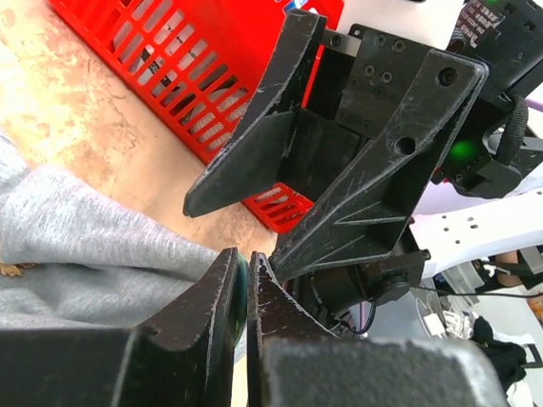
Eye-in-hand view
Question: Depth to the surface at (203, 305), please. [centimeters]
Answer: It's roughly 8.8 cm from the lens.

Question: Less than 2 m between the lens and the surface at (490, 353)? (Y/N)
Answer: Y.

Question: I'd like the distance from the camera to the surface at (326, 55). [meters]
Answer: About 0.208 m from the camera.

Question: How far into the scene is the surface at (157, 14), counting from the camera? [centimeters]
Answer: It's roughly 35.5 cm from the lens.

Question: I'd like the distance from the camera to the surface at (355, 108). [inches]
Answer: Somewhere near 7.7 in.

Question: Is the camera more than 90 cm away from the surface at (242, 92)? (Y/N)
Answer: N.

